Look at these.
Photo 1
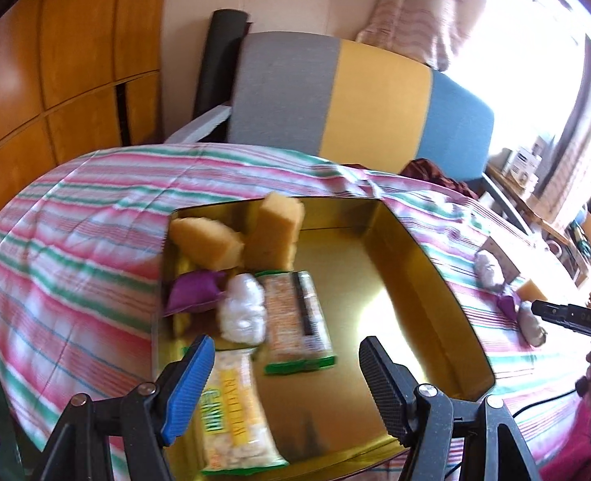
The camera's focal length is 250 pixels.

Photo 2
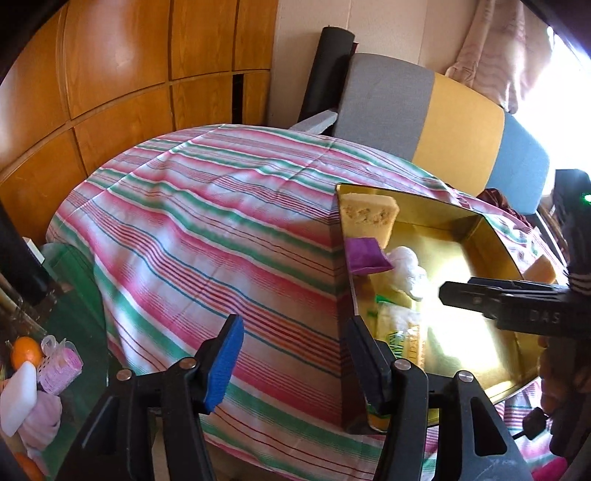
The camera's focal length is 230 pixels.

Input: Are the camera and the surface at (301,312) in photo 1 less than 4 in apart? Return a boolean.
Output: false
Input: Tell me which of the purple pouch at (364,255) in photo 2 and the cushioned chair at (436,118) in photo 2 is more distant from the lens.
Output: cushioned chair
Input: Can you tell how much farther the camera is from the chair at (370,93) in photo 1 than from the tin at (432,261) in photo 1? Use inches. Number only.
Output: 22.2
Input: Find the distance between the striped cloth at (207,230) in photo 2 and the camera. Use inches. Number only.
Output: 10.8
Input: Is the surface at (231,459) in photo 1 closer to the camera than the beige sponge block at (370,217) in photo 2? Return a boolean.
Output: true
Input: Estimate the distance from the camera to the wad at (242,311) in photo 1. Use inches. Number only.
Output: 7.7
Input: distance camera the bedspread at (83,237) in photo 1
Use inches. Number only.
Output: 10.9
